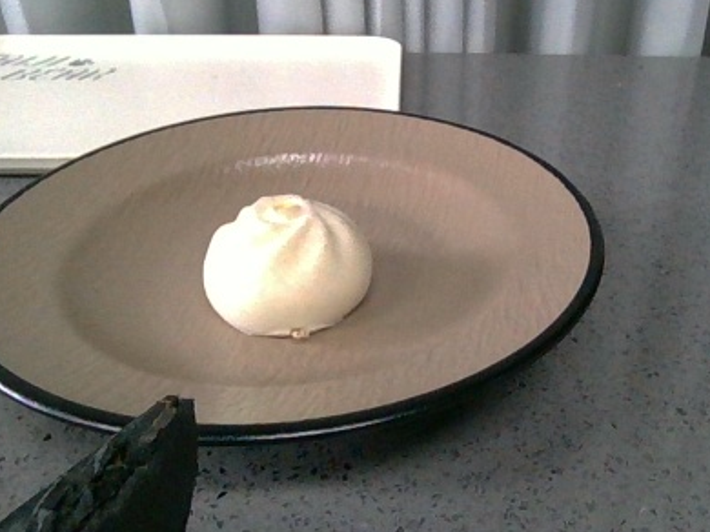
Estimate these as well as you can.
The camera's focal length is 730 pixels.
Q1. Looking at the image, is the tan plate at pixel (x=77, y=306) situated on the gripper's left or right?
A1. left

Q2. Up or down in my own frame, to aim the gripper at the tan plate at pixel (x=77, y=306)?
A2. down

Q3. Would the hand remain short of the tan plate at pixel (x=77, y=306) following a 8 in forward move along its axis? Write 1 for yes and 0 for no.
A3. 0

